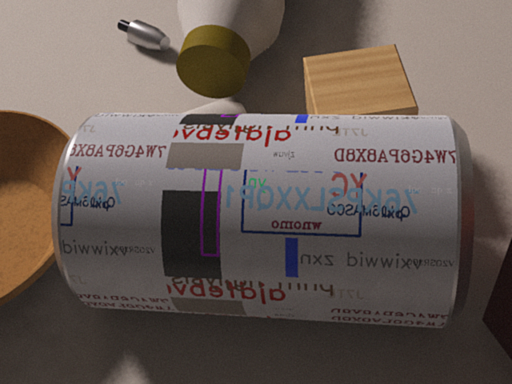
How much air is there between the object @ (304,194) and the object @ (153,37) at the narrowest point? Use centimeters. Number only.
8.9
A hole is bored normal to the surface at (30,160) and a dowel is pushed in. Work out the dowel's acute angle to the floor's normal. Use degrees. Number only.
42
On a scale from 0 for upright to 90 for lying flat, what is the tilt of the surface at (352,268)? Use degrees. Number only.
32
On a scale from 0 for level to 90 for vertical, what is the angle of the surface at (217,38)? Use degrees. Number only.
16
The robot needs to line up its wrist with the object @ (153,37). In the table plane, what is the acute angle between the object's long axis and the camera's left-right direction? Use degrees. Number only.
37
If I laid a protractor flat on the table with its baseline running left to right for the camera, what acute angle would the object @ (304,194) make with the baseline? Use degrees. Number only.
7
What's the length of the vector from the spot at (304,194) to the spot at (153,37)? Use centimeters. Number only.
16.9
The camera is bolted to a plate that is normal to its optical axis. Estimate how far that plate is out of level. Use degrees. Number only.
39
